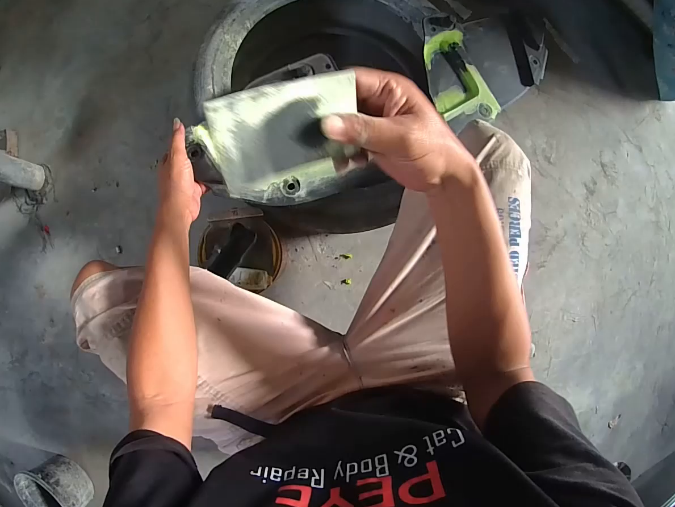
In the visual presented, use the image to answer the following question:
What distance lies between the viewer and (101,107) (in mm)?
711

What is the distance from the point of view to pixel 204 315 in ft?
1.472

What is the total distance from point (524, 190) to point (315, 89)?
1.234ft

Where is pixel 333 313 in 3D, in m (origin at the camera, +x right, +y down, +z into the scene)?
(-0.008, 0.132, 0.765)

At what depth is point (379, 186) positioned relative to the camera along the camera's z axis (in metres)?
0.555

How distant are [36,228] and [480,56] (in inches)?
46.11

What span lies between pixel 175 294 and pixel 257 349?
136 millimetres

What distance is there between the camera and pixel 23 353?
2.226 feet

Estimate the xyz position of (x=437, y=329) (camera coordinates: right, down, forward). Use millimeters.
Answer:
(138, 103, 454)

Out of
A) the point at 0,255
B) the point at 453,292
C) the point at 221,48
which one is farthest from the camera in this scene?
the point at 0,255

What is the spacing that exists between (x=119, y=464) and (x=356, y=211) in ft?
1.603

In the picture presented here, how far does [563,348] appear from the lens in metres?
0.823

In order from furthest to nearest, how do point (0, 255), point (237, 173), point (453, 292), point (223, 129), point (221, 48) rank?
1. point (0, 255)
2. point (221, 48)
3. point (453, 292)
4. point (237, 173)
5. point (223, 129)

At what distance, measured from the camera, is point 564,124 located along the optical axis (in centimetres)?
82.6

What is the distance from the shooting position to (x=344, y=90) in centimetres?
24.4

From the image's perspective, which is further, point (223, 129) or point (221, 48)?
point (221, 48)

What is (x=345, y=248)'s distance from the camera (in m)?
0.768

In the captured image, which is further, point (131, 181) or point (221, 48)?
point (131, 181)

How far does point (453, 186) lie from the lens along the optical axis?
29.8 centimetres

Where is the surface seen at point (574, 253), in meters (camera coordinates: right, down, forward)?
(0.674, 0.014, 0.820)

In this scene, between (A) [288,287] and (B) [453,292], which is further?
(A) [288,287]

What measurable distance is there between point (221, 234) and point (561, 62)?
3.658 ft

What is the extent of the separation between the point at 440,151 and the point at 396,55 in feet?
2.046
